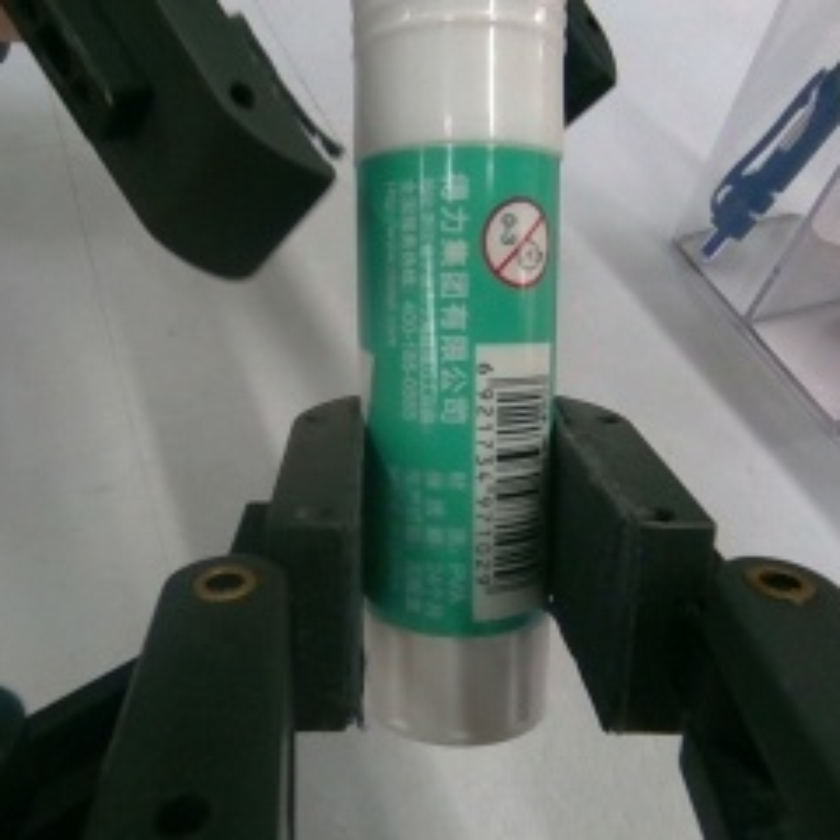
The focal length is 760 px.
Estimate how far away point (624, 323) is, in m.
0.227
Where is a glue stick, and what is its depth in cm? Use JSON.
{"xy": [456, 57], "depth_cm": 7.9}
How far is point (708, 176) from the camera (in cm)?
23.0
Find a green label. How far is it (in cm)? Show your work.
Location: (456, 201)
Endpoints: (458, 145), (458, 635)
Size in the image = 635 - 145 = 490 px
Real size ≈ 5.5 cm
Distance from the camera = focal length · real size / size in the image = 760 · 5.5 / 490 = 8.5 cm
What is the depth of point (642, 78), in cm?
32.0
